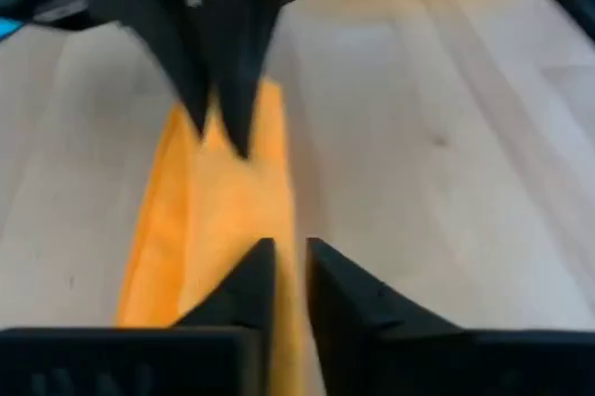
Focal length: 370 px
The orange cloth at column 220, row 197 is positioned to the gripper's left.
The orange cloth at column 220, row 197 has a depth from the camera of 15.2 cm.
